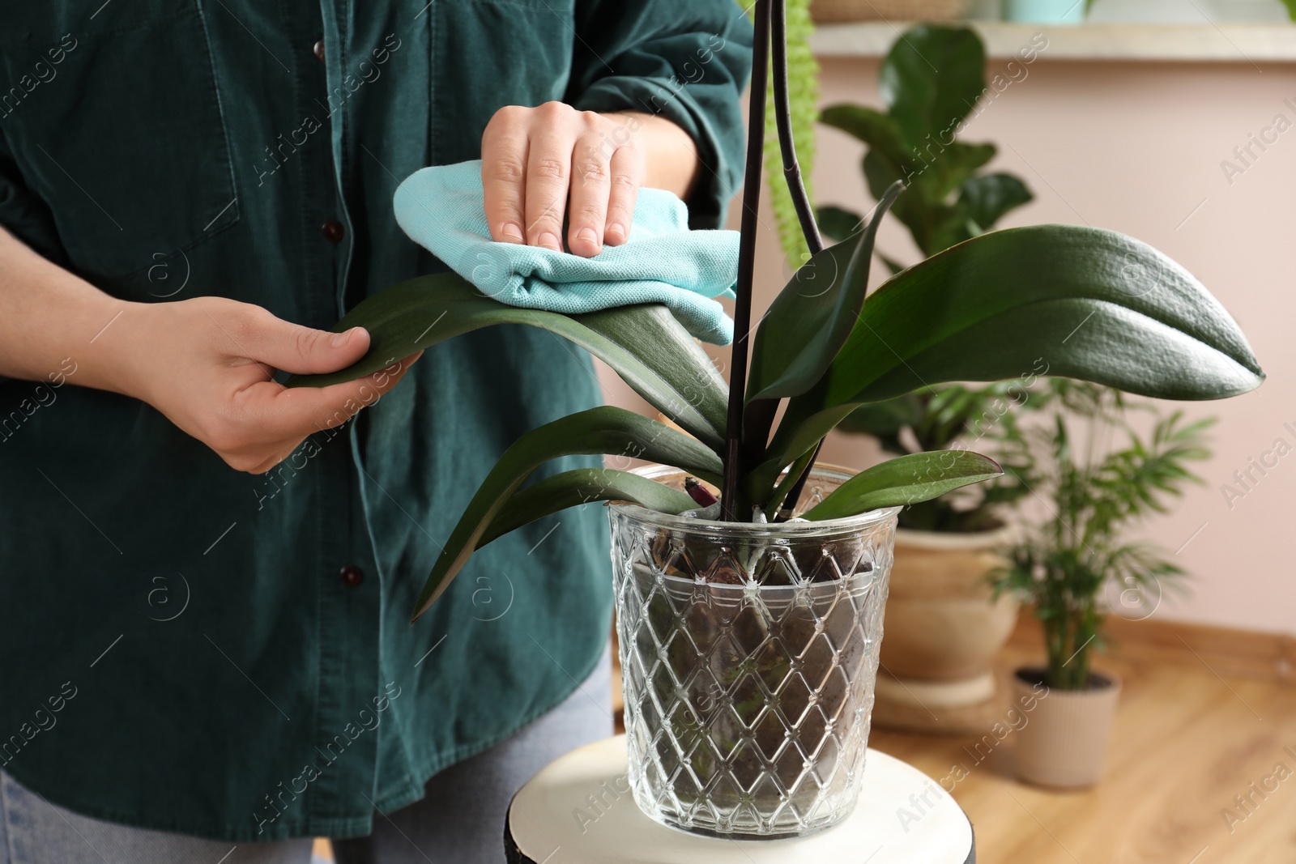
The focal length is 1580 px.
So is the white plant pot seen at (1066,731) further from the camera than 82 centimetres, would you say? yes
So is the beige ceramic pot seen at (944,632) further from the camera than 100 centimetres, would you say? yes
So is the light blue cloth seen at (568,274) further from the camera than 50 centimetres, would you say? yes
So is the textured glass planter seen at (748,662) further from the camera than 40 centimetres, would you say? yes
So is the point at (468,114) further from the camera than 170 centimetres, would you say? no
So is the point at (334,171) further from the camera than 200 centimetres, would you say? no
